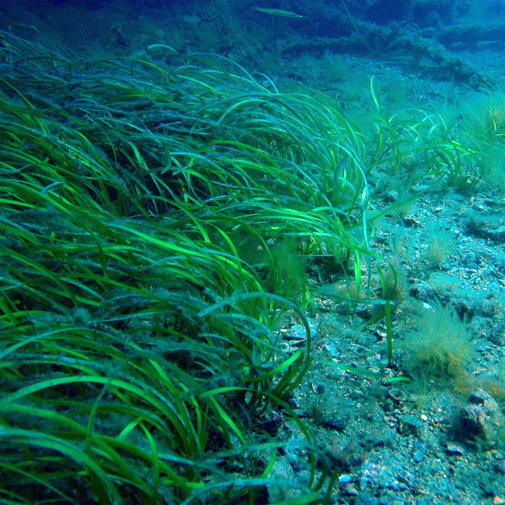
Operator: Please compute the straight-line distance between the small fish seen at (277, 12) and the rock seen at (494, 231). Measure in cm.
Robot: 99.1
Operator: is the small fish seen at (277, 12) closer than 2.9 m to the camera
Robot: Yes.
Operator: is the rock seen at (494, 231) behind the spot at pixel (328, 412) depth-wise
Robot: Yes.
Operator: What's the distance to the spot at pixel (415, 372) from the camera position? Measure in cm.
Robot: 47.6
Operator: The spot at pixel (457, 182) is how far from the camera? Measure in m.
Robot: 0.805
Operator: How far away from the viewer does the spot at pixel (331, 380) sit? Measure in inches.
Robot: 18.6
